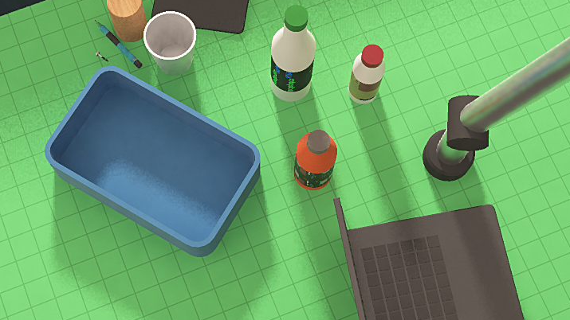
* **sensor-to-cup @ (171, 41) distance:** 1.5 m.
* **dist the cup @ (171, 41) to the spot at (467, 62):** 0.4 m.
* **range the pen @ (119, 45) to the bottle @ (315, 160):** 0.4 m.
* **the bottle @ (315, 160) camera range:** 1.3 m.
